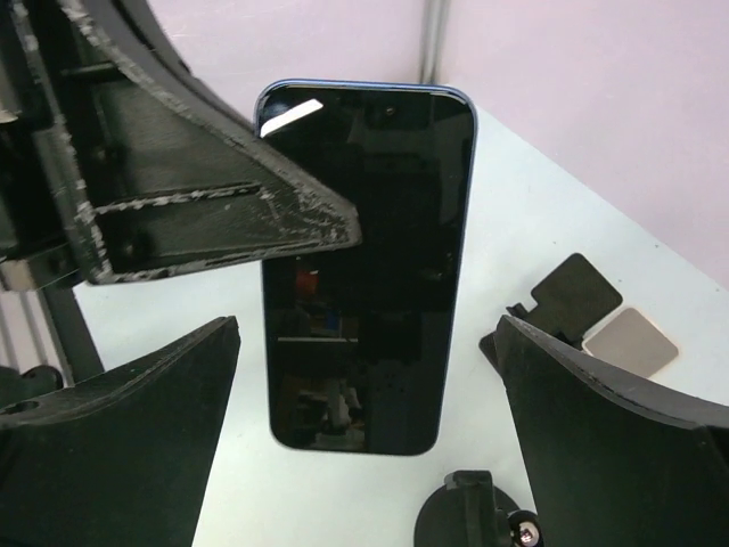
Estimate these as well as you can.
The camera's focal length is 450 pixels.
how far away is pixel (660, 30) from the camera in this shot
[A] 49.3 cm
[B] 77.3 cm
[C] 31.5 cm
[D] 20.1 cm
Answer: [A] 49.3 cm
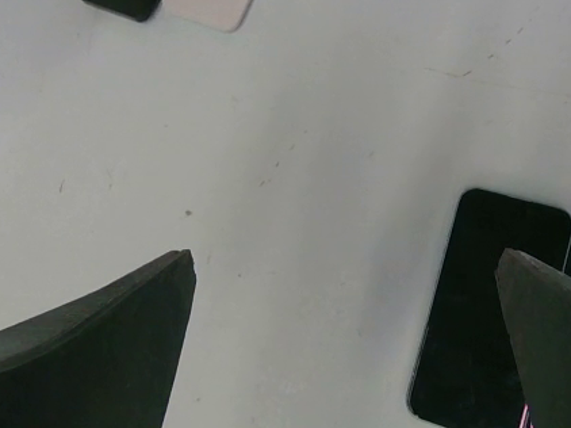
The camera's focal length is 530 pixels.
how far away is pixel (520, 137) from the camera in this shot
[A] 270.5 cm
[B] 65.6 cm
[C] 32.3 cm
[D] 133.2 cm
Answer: [C] 32.3 cm
